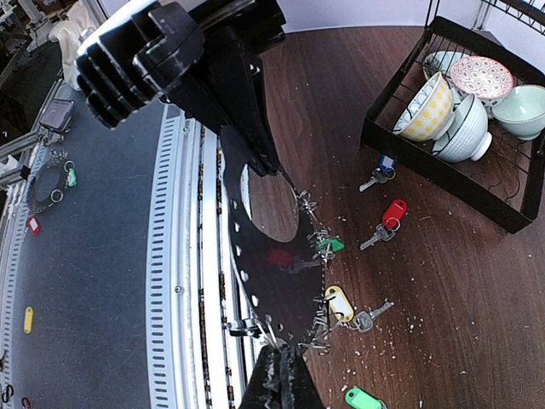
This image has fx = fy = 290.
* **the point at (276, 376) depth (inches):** 2.9
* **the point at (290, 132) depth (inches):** 18.0
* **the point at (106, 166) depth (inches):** 18.7
